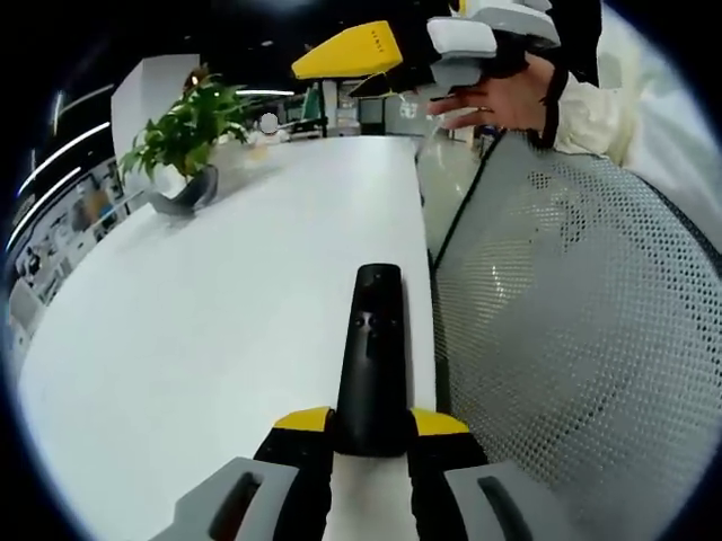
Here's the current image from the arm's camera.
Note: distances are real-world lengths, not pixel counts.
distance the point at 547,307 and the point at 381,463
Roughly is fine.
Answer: Roughly 129 mm
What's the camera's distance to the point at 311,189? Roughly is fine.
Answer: Roughly 406 mm
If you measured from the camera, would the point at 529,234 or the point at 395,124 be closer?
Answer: The point at 529,234
